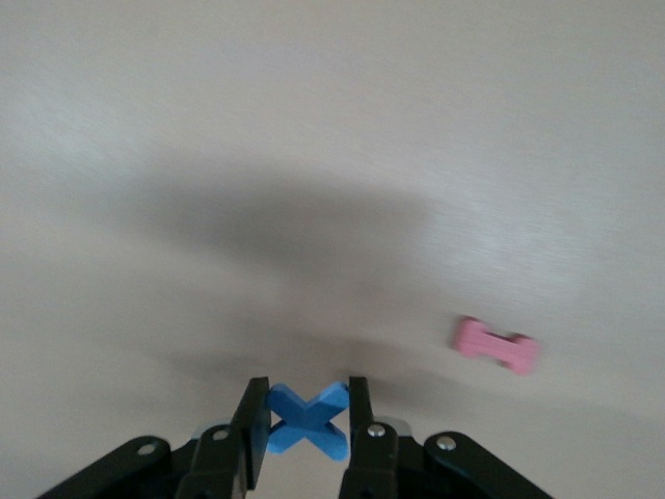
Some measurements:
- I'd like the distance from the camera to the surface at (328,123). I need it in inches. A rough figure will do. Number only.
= 7
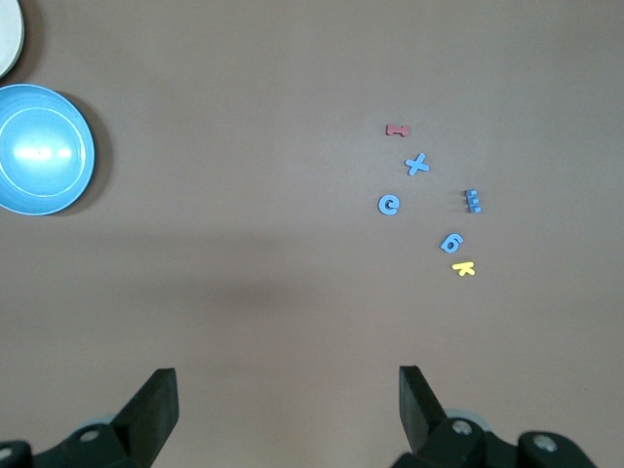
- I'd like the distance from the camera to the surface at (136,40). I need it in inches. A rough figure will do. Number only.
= 23
